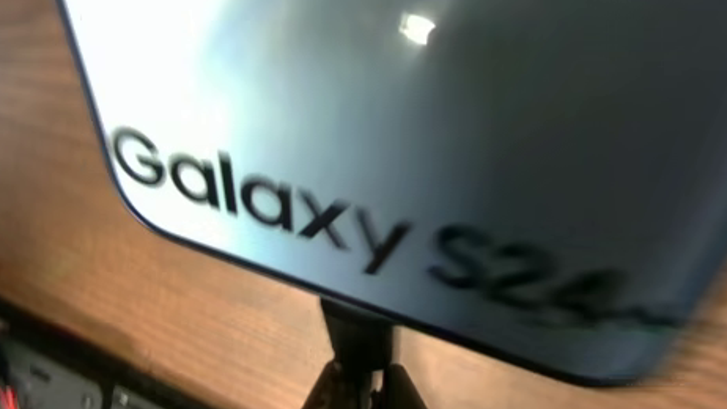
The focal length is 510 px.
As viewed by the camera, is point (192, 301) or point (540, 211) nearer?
point (540, 211)

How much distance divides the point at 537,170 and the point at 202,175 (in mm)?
41

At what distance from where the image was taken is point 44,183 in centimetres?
31.0

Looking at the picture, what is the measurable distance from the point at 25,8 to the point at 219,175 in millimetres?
281

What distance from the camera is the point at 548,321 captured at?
0.056 metres

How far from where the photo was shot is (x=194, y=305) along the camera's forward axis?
0.308 m

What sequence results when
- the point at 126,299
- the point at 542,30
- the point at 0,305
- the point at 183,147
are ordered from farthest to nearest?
1. the point at 0,305
2. the point at 126,299
3. the point at 183,147
4. the point at 542,30

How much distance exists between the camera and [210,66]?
5.6cm

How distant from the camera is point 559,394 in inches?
10.16

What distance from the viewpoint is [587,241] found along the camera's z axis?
50mm

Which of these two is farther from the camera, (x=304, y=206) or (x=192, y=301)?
(x=192, y=301)

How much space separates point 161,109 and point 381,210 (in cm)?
2.9

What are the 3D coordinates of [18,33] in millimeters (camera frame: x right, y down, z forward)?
(-187, -93, 279)

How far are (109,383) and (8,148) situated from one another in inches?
6.17

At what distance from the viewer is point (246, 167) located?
61mm

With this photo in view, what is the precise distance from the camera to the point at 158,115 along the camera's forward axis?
6.2 cm

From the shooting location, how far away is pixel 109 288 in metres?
0.324

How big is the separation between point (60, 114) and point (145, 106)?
0.271 metres

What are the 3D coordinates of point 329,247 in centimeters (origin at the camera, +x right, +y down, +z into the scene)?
(-0.4, 0.5, 6.3)

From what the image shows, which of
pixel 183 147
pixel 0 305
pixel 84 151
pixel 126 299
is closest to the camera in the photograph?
pixel 183 147

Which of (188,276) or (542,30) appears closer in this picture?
(542,30)

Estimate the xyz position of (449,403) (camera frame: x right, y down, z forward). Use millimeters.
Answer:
(47, 109, 279)
